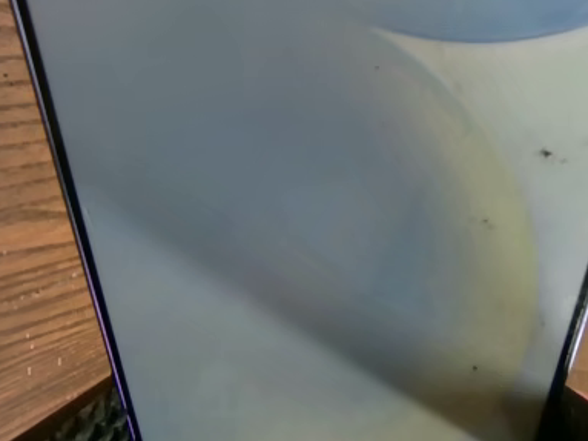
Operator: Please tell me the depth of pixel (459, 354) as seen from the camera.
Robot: 7.6 cm
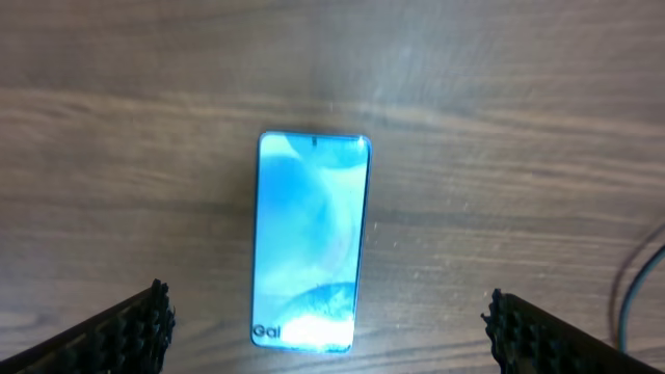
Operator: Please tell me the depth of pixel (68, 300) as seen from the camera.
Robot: 24.7 cm
